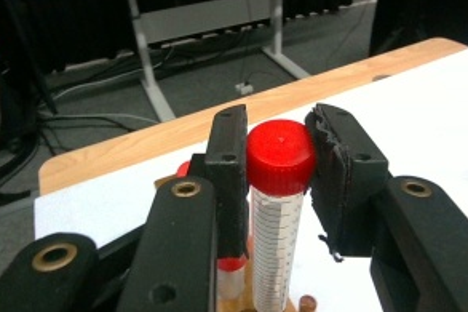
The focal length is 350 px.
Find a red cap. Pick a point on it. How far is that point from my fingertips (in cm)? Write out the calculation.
Where the fingertips would meet: pixel (277, 146), depth: about 11.4 cm
Red cap: pixel (281, 154), depth: about 8.3 cm
Ahead = object depth - fingertip depth = 8.3 - 11.4 = -3.1 cm
Right of the fingertips: about -0.1 cm
Down from the fingertips: about 0.0 cm
Straight-line distance = sqrt(ahead^2 + right^2 + down^2) = sqrt((-3.1)^2 + (-0.1)^2 + 0.0^2) = 3.1 cm
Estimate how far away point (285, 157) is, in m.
0.082
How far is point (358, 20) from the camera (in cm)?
250.8
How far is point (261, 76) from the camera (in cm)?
186.9
